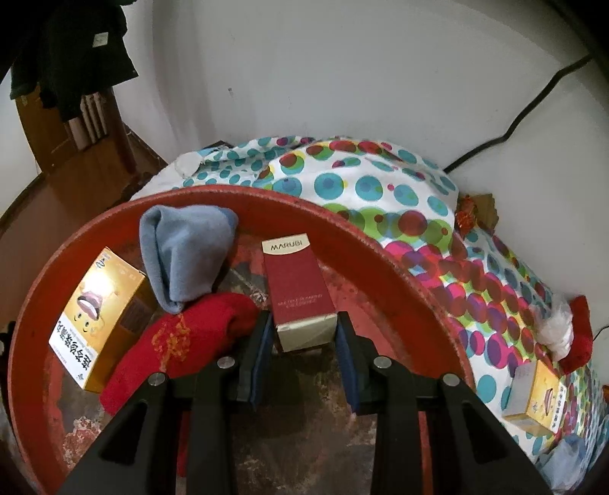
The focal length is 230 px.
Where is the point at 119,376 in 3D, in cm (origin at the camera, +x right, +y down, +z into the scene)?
(-9.2, 5.9, 7.8)

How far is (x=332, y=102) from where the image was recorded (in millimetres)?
282

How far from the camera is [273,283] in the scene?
12.3 centimetres

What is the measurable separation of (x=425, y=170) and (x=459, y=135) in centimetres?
6.6

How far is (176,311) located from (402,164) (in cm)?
23.5

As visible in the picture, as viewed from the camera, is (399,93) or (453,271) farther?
(399,93)

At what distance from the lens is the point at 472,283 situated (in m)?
0.173

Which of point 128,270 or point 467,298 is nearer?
point 128,270

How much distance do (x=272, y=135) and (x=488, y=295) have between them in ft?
1.423

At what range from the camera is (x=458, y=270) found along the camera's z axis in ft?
0.570

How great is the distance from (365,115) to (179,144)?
0.792 meters

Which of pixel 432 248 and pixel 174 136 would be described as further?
pixel 174 136

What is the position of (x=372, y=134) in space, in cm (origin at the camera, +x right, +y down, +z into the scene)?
(9.4, -16.9, 27.8)

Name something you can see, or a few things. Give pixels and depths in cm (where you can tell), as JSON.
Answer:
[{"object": "dark red MARUBI box", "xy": [297, 286], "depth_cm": 12.0}, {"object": "red sock", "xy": [183, 335], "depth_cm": 8.7}, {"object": "dotted cloth", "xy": [381, 190], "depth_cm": 19.0}, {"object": "grey-blue sock", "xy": [187, 255], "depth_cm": 10.3}, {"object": "cable", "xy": [510, 133]}, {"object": "round red tray", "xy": [34, 305]}]

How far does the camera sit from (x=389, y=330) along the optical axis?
14.2cm

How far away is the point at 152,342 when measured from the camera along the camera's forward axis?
0.287ft

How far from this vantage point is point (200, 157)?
0.414 m

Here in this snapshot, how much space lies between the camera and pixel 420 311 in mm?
123
